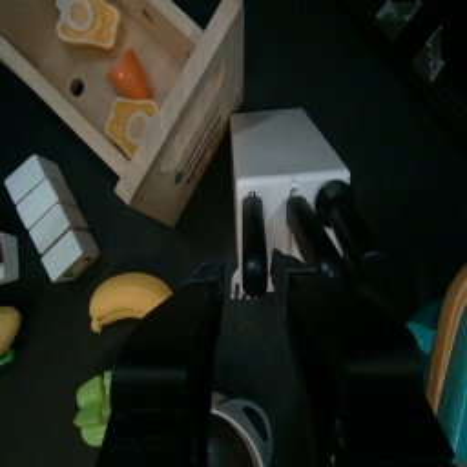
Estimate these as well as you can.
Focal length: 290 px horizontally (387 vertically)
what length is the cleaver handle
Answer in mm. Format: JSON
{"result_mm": 52}

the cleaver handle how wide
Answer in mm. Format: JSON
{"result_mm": 11}

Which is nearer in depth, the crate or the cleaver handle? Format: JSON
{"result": "cleaver handle"}

